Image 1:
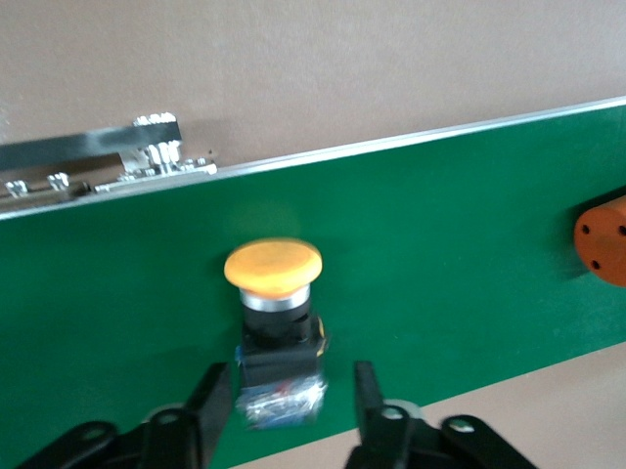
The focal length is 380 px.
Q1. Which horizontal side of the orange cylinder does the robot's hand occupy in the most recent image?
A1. Left.

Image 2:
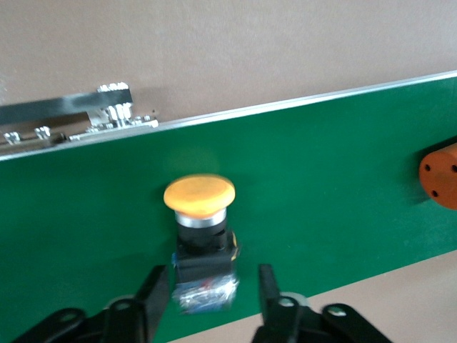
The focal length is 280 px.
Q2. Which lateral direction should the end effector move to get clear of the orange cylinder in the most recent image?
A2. Left.

